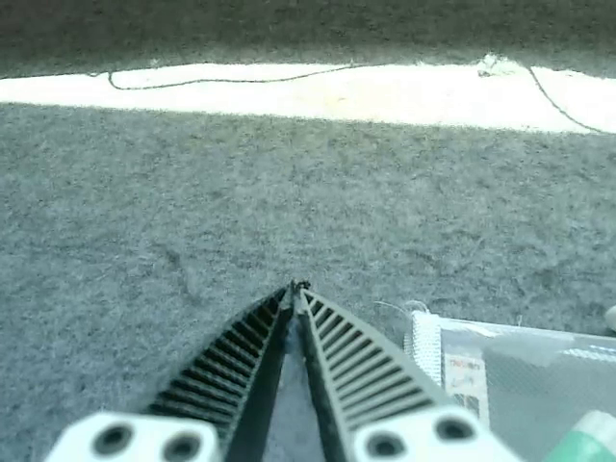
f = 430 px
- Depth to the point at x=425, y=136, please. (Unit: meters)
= 0.274
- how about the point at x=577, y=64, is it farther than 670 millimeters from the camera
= No.
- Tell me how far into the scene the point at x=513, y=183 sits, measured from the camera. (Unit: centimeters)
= 24.7
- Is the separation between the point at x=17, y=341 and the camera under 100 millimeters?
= No.
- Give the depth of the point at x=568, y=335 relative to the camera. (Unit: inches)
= 7.5
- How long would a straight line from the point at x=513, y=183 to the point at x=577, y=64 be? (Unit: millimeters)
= 137
